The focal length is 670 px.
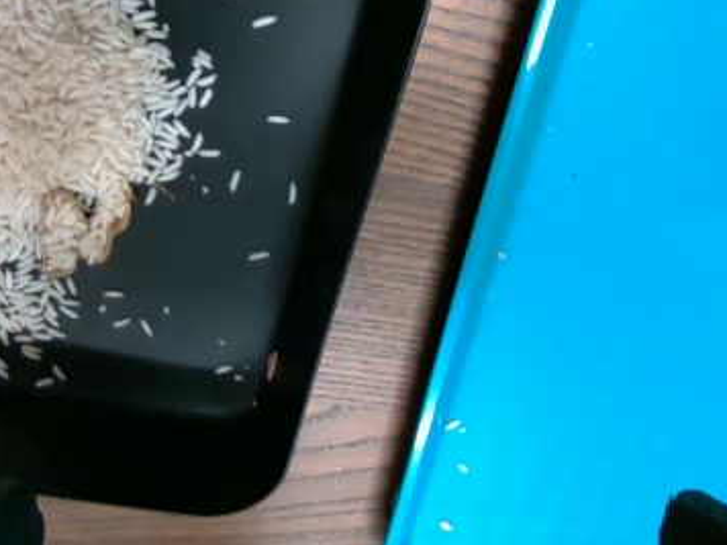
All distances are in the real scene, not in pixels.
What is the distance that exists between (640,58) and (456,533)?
19.6cm

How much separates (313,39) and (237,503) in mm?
144

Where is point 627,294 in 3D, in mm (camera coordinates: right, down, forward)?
(95, 8, 240)

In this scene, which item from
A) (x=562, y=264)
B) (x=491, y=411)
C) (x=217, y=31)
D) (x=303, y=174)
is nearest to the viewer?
(x=217, y=31)

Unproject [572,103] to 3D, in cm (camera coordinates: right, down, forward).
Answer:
(6.5, -5.3, 20.8)

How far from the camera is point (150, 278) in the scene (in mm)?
215

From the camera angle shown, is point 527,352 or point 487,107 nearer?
point 487,107

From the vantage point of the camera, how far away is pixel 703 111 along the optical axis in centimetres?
21.4

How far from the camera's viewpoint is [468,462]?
263 millimetres

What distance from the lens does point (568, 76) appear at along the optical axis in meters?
0.20

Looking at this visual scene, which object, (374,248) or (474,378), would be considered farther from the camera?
(474,378)

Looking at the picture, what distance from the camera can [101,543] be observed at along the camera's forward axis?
264 millimetres

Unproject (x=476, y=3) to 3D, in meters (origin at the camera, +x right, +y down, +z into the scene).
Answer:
(0.033, -0.079, 0.195)

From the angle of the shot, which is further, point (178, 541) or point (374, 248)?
point (178, 541)

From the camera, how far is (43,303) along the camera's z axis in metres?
0.21

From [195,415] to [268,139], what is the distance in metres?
0.10

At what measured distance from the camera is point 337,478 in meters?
0.27

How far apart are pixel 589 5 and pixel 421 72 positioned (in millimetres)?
52

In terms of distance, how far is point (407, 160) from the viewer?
21.2cm

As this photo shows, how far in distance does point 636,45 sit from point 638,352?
112 mm

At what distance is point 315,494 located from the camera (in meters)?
0.27

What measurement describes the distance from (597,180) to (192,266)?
13.6cm

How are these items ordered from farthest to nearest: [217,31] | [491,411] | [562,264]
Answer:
[491,411] → [562,264] → [217,31]
